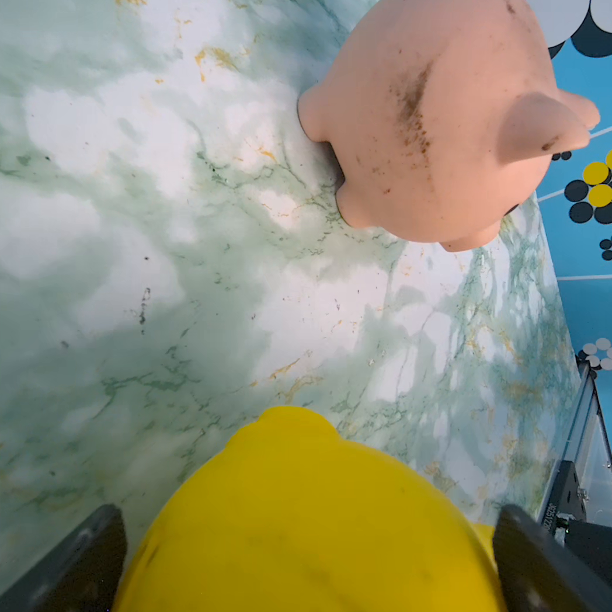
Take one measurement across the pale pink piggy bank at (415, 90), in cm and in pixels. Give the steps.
Actual span ~ 9.8 cm
Endpoints: (354, 29), (525, 198)
Apparent span = sqrt((525 - 354)**2 + (198 - 29)**2) = 240 px
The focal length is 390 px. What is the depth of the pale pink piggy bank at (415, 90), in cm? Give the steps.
Distance from the camera = focal length * actual span / apparent span = 390 * 9.8 / 240 = 15.9 cm
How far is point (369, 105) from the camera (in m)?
0.16
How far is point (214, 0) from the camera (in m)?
0.16
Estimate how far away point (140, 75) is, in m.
0.13
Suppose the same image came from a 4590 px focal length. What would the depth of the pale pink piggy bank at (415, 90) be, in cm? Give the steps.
Distance from the camera = focal length * actual span / apparent span = 4590 * 9.8 / 240 = 187.4 cm
